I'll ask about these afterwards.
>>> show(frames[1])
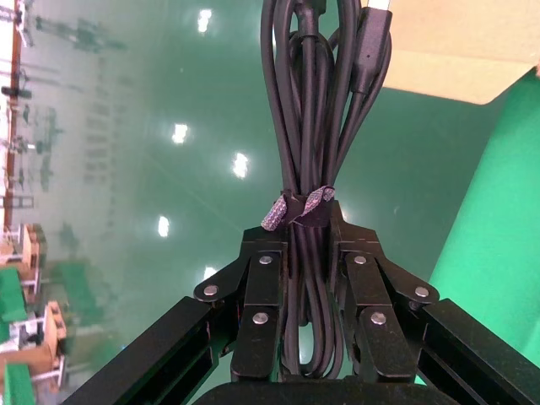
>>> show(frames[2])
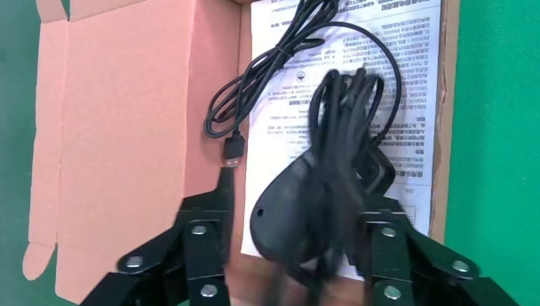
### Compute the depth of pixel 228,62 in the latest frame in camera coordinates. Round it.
About 0.30 m

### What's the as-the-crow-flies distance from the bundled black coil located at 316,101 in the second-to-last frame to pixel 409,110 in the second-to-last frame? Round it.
About 0.35 m

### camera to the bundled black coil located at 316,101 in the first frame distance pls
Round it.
About 0.14 m

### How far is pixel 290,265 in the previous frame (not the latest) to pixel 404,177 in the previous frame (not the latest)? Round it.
About 0.34 m

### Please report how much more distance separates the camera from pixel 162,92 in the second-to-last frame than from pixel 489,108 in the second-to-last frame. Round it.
About 0.54 m

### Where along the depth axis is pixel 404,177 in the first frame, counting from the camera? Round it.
About 0.45 m

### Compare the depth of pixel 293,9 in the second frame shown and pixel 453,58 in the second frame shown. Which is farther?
Pixel 293,9 in the second frame shown

